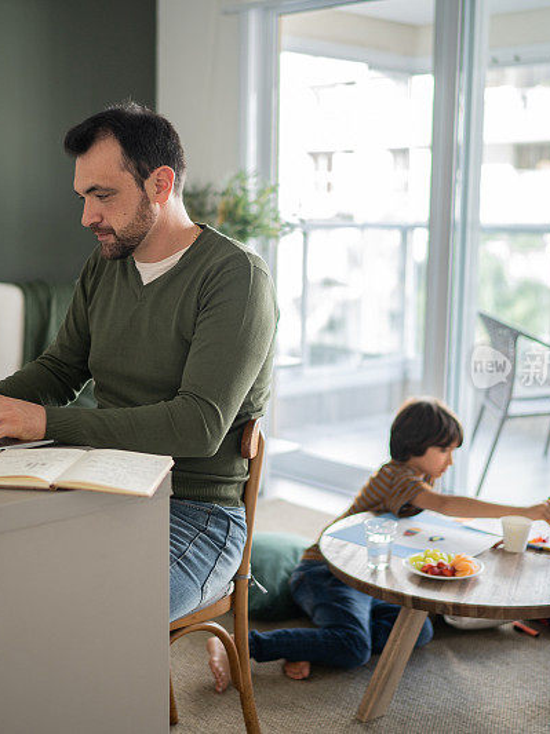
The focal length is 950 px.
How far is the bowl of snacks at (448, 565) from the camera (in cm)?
220.7
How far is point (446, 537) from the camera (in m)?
2.47
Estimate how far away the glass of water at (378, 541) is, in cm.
226.4
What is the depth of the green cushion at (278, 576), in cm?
285.9
